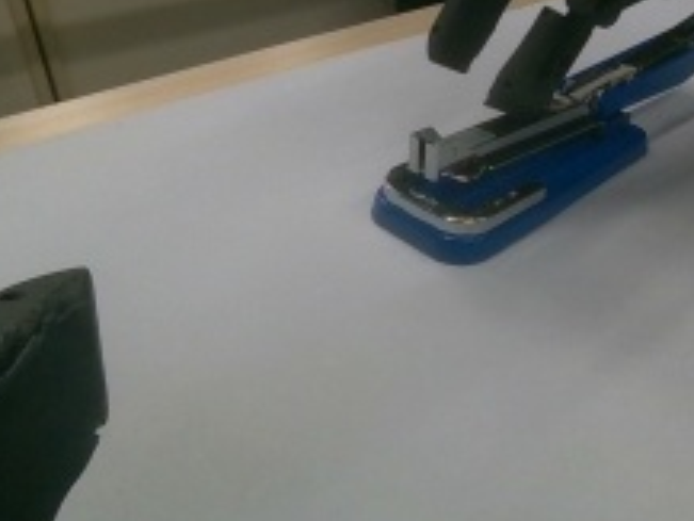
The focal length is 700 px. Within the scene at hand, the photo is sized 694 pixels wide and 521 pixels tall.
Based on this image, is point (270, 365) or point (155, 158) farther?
point (155, 158)

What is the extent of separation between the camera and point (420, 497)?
180mm

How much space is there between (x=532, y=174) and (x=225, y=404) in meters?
0.154

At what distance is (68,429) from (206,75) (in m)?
0.440

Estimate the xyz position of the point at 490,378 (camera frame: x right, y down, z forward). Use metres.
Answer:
(0.044, 0.036, 0.212)

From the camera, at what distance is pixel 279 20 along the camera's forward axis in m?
1.651

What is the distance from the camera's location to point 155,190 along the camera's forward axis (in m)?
0.313

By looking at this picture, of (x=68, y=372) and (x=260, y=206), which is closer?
(x=68, y=372)

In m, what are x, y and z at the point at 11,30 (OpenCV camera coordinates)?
(-0.637, -0.437, 1.314)

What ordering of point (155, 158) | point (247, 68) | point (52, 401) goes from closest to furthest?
point (52, 401) < point (155, 158) < point (247, 68)

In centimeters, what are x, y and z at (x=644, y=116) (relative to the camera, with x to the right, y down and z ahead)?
(15.3, -7.4, 35.4)

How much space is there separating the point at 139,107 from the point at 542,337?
32.6cm

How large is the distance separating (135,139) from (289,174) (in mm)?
91

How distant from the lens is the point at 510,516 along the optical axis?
17.4 cm

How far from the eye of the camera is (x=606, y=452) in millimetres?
188

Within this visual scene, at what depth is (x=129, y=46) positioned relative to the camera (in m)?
1.468

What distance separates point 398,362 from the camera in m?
0.219

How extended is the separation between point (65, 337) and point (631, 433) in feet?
0.535

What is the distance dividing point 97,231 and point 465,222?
150 mm

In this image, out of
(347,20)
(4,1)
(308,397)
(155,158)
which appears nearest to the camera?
(308,397)

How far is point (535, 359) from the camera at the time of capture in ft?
0.715

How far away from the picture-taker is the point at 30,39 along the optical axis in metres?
1.342

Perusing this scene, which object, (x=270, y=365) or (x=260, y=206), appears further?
(x=260, y=206)
